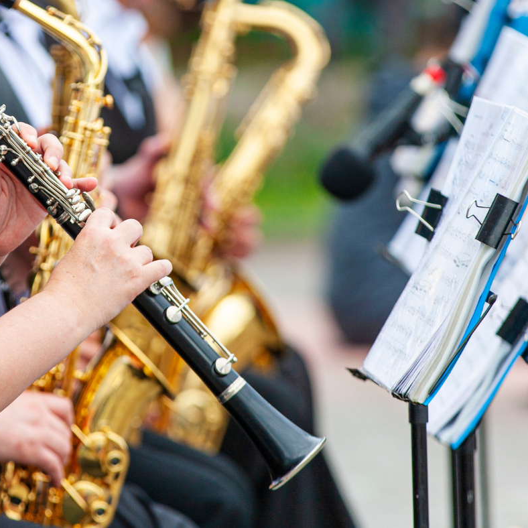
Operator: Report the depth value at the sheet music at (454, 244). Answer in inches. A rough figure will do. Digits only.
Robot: 42
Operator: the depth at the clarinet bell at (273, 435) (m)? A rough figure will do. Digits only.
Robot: 1.12
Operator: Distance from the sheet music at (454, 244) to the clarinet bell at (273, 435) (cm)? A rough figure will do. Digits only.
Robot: 23
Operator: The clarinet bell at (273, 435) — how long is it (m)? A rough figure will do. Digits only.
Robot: 0.09
